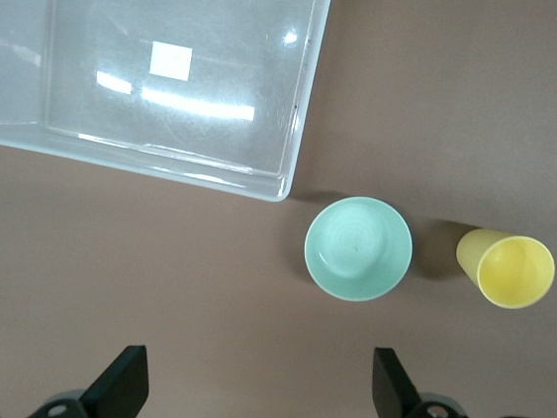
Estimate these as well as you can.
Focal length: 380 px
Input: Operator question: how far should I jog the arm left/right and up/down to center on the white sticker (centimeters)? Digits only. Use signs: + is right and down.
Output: (-12.1, -22.8)
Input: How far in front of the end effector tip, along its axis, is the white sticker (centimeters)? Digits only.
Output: 29.1
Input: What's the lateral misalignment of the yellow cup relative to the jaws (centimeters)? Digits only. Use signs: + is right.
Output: 27.0
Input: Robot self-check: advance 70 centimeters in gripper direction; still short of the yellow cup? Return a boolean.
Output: False
